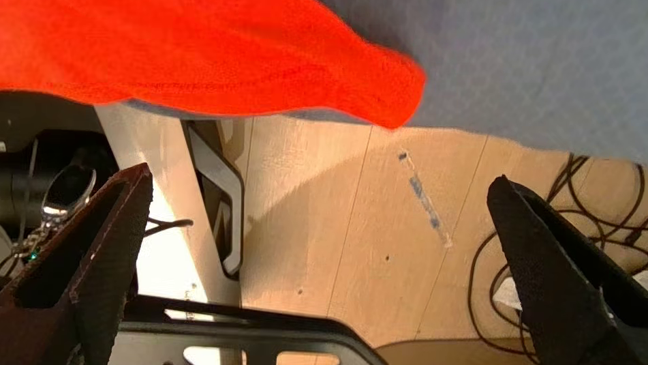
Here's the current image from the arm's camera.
- Which is nearer in depth, the point at [474, 228] or the point at [400, 335]?
- the point at [474, 228]
- distance camera the point at [420, 184]
[cm] Roughly is fine.
- 87 centimeters
- distance from camera to the point at [424, 280]? [cm] Roughly is fine.
- 98 centimeters
- Can you tell if the point at [451, 200] is more than 40 centimeters away from the camera?
- yep
- Range to the point at [313, 300]? [cm] Roughly is fine.
- 99 centimeters
- How far off is the point at [502, 293] from whoever took this picture? [cm] Roughly is fine.
- 99 centimeters
